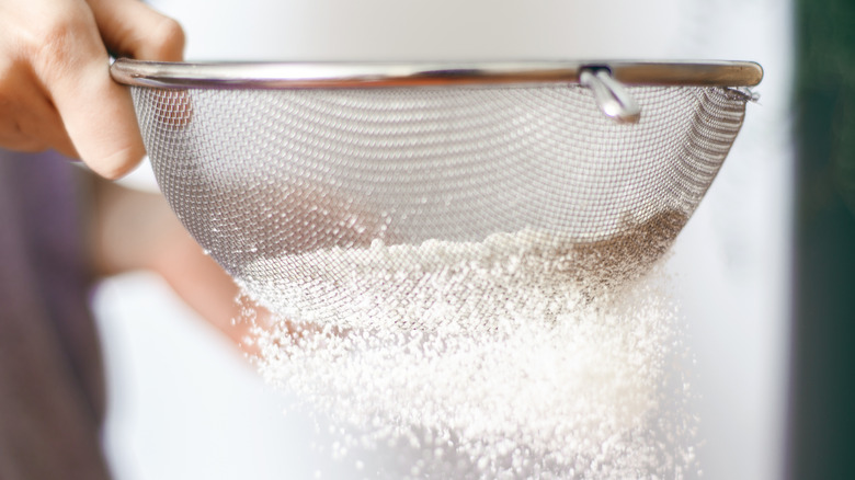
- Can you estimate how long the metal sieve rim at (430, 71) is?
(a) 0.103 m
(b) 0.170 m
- (b) 0.170 m
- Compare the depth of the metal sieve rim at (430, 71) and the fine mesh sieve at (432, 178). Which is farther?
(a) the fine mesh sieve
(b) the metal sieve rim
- (a) the fine mesh sieve
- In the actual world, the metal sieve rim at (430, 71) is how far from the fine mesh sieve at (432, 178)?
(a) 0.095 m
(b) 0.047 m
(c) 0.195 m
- (b) 0.047 m
